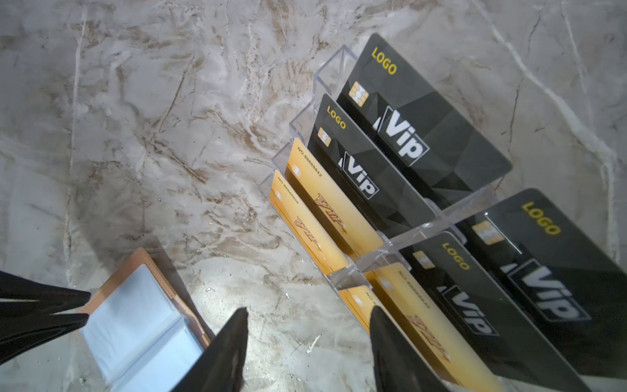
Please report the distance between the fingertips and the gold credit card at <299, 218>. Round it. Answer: 4 inches
